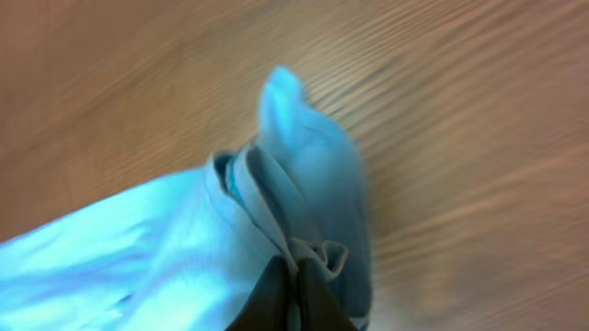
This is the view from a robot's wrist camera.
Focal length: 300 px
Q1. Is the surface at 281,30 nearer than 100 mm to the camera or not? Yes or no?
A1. No.

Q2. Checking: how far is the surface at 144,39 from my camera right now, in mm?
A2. I'd estimate 265 mm.

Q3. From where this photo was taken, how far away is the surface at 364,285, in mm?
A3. Approximately 239 mm.

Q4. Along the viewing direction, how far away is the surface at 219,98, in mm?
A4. It's roughly 256 mm from the lens.

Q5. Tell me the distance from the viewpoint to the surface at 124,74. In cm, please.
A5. Around 26.9 cm.

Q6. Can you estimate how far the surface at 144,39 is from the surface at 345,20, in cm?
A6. Best guess: 17.7 cm.

